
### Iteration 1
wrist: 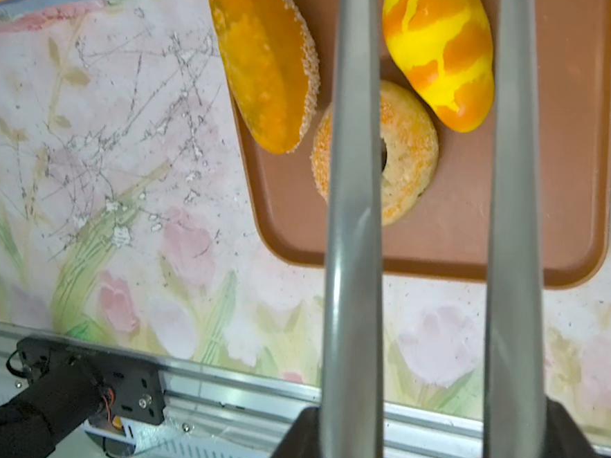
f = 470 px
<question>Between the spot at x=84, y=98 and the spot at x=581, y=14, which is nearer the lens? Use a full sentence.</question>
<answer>Between the spot at x=84, y=98 and the spot at x=581, y=14, the nearer to the camera turns out to be the spot at x=581, y=14.</answer>
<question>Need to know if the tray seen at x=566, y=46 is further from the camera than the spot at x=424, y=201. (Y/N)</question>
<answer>N.</answer>
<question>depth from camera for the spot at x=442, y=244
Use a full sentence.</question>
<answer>Along the camera's viewing axis, the spot at x=442, y=244 is 335 millimeters out.</answer>

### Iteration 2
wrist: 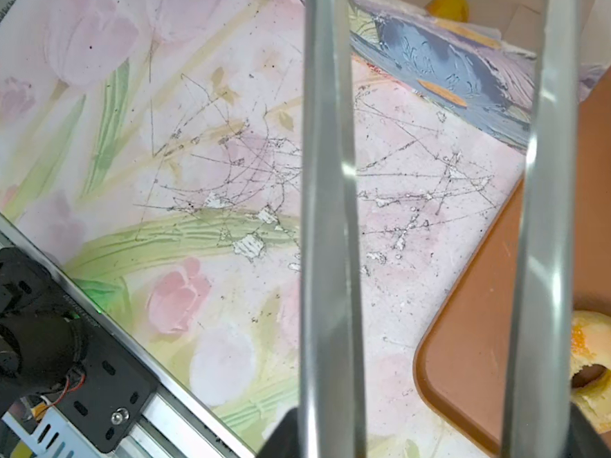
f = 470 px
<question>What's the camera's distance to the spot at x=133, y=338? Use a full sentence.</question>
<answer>In camera coordinates, the spot at x=133, y=338 has a depth of 493 millimeters.</answer>

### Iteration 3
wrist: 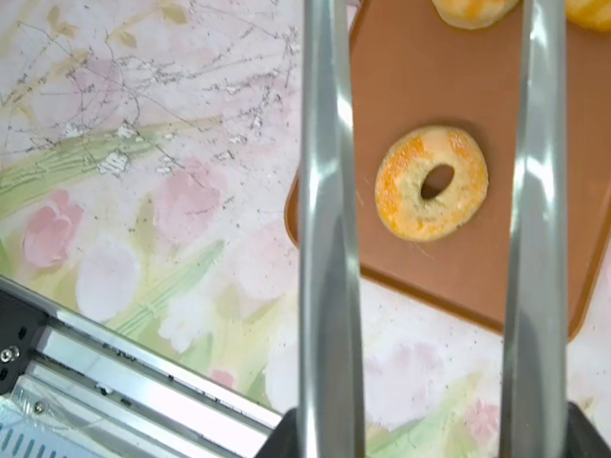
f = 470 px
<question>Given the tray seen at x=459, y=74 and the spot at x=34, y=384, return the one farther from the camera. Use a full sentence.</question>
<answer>Out of the tray seen at x=459, y=74 and the spot at x=34, y=384, the one further from the camera is the spot at x=34, y=384.</answer>

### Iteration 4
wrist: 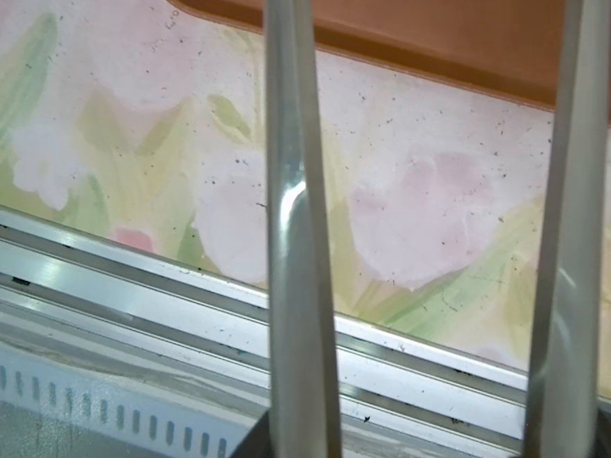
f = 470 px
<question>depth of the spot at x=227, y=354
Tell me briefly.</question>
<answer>The spot at x=227, y=354 is at a depth of 301 millimeters.</answer>
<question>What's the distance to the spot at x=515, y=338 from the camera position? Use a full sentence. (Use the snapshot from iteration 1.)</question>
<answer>The distance between the lens and the spot at x=515, y=338 is 71 millimeters.</answer>
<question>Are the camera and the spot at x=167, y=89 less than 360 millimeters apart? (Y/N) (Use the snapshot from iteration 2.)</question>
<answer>N.</answer>
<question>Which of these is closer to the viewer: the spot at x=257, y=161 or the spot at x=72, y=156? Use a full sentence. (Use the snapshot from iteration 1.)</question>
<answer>From the camera's viewpoint, the closer of the spot at x=257, y=161 and the spot at x=72, y=156 is the spot at x=257, y=161.</answer>
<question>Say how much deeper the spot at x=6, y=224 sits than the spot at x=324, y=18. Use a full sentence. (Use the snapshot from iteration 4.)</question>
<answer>Seen from the camera, the spot at x=6, y=224 lies further off than the spot at x=324, y=18 by about 116 millimeters.</answer>
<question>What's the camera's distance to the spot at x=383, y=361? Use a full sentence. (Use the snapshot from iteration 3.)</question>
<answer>The distance between the lens and the spot at x=383, y=361 is 413 millimeters.</answer>
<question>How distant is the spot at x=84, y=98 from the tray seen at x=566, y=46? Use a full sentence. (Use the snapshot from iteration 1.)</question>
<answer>The real-world distance between the tray seen at x=566, y=46 and the spot at x=84, y=98 is approximately 411 millimeters.</answer>
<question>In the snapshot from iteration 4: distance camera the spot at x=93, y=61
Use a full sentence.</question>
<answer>From the lens, the spot at x=93, y=61 is about 250 millimeters away.</answer>
